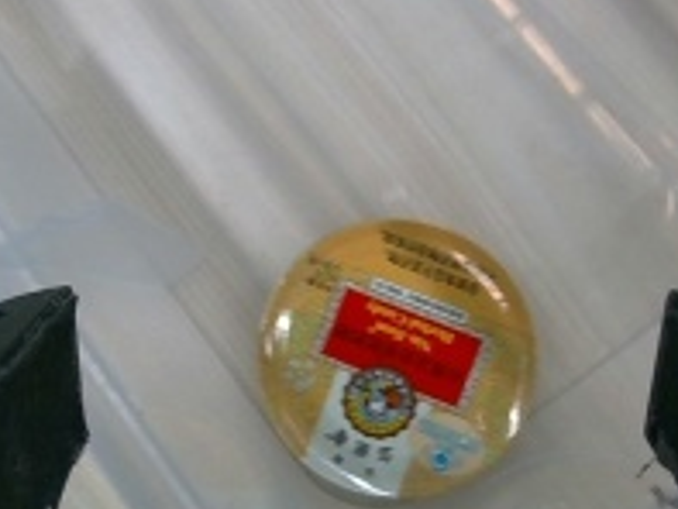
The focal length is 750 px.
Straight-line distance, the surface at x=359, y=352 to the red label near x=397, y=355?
0.9 centimetres.

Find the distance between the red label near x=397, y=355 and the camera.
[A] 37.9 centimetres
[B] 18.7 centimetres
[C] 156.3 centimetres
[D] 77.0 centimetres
B

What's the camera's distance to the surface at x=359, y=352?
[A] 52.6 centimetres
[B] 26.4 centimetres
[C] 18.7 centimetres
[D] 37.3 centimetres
C

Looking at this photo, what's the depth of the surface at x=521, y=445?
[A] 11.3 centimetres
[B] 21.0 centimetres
B

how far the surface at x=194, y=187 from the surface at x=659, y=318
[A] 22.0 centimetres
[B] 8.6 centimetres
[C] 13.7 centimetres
C

